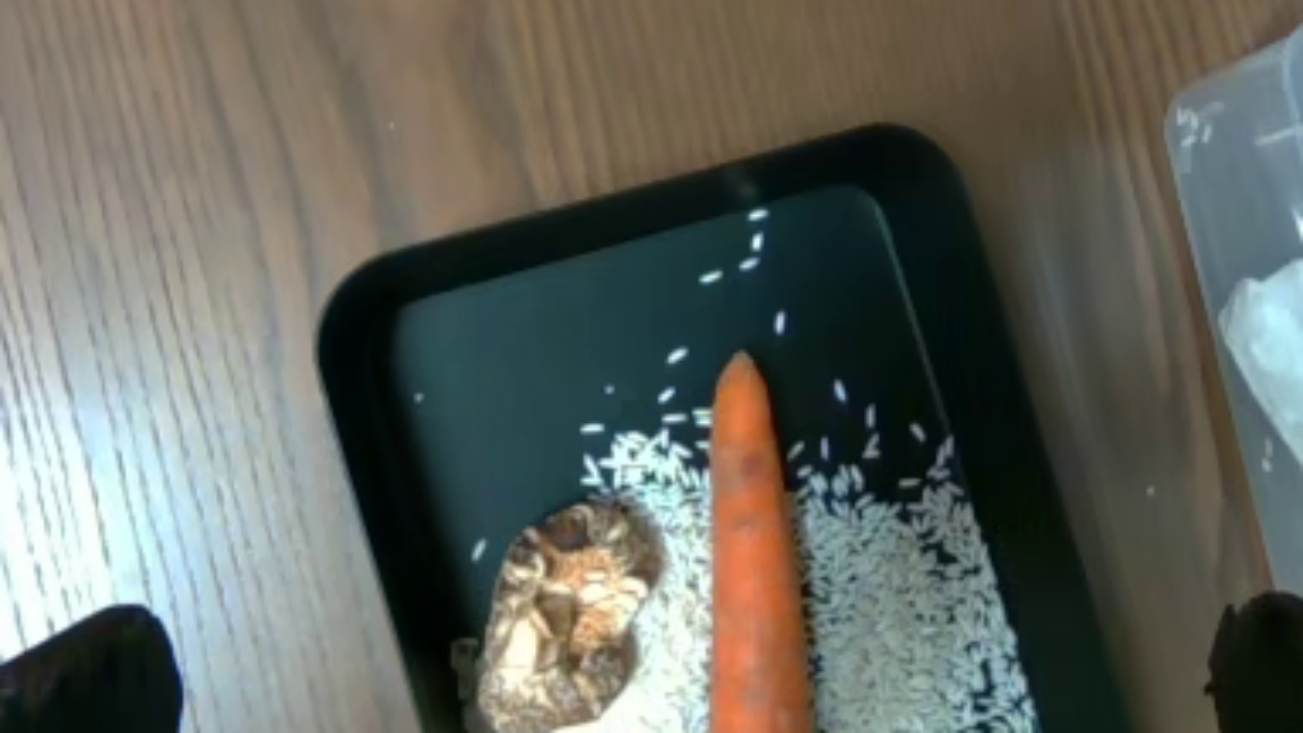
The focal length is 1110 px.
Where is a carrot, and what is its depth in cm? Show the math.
Pixel: (754, 680)
Edge pixels: (714, 600), (799, 600)
Span in the image = 799 - 714 = 85 px
True span ≈ 2.4 cm
Depth = focal length × true span / span in the image = 1110 × 2.4 / 85 = 31.3 cm
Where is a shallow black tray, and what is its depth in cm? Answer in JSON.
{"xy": [500, 334], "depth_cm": 32.4}
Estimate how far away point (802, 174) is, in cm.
33.6
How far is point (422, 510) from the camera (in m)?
0.314
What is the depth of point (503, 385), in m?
0.322
